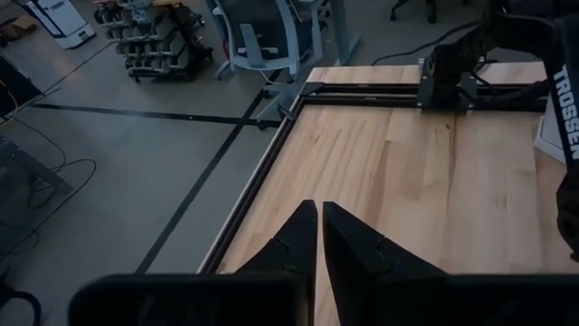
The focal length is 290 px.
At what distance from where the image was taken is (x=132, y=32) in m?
2.766

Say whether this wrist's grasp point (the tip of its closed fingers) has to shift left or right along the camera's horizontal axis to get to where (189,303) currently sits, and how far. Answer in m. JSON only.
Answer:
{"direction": "left", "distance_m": 0.023}

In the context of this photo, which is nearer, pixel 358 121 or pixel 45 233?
pixel 358 121

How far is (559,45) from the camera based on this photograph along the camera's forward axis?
0.282 m

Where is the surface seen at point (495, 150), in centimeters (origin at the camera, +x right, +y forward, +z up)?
(41.5, 59.1, 3.0)

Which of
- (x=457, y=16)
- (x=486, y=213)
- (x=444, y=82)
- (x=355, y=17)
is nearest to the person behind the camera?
(x=486, y=213)

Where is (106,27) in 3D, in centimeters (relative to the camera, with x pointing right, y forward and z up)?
(-181.4, 283.6, 134.9)

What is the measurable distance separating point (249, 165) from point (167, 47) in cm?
168.8

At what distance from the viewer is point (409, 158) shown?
2.074ft

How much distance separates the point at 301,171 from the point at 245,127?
1681 millimetres

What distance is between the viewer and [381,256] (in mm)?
65

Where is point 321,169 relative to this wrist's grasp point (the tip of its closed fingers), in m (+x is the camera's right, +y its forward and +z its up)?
(0.059, 0.565, 0.009)

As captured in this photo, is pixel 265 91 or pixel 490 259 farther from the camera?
pixel 265 91

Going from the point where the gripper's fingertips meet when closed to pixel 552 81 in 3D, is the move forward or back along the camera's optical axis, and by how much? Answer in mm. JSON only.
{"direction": "forward", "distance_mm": 179}

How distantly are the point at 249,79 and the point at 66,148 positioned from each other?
6.115ft

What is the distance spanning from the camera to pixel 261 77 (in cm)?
275.5

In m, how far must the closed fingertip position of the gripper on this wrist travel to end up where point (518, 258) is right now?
0.502

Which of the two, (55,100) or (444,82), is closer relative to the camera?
(444,82)

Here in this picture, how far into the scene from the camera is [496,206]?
0.516 metres

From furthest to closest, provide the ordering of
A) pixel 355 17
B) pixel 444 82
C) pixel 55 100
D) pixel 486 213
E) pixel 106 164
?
pixel 55 100
pixel 355 17
pixel 106 164
pixel 444 82
pixel 486 213

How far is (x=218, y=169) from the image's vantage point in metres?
2.036

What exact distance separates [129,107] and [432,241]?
3241mm

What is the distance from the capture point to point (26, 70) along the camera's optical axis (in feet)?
15.742

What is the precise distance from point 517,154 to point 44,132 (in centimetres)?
402.4

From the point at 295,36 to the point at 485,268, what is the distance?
1.473 metres

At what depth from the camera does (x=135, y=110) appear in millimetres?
2937

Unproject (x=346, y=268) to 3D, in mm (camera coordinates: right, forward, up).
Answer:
(14, 76, -27)
